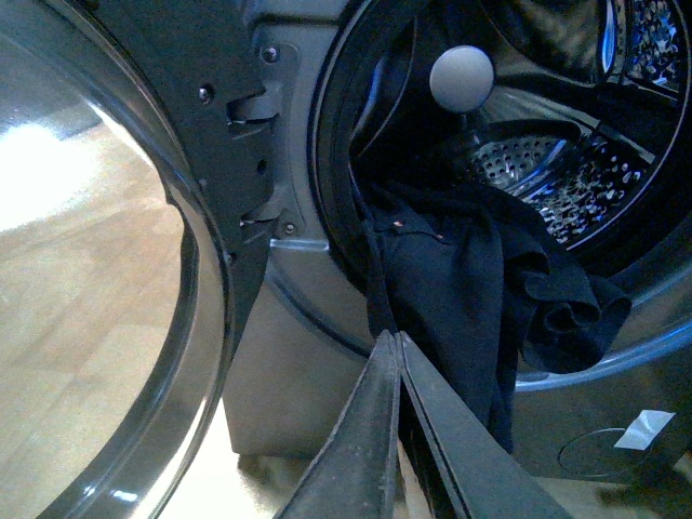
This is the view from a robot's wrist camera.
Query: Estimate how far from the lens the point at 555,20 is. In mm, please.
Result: 664 millimetres, roughly.
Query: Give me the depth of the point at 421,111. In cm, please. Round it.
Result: Roughly 74 centimetres from the viewpoint.
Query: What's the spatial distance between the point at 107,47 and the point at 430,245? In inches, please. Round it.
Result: roughly 12 inches
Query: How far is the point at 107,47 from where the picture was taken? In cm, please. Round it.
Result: That's 19 centimetres.
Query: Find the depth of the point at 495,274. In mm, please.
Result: About 395 millimetres from the camera.
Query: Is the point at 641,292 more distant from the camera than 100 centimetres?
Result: No
